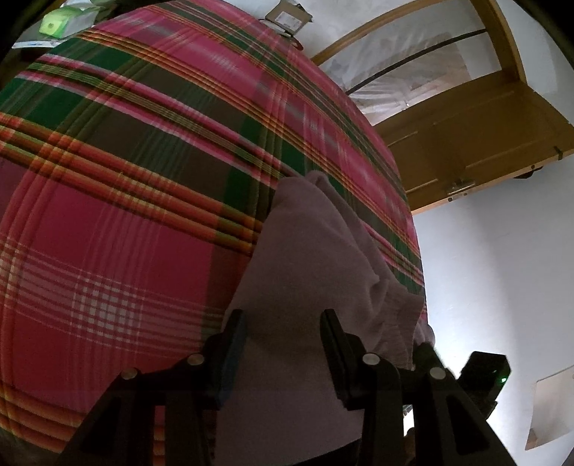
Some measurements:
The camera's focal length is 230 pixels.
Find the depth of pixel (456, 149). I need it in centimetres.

Looks like 103.8 centimetres.

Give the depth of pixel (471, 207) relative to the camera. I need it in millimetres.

The camera is 1065 millimetres from pixel (471, 207).

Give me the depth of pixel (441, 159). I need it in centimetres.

About 109.8 centimetres.

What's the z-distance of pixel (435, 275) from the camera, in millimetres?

I'd estimate 1131 millimetres.

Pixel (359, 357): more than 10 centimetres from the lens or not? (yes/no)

no

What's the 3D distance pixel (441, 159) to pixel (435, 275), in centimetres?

Roughly 68.7 centimetres.

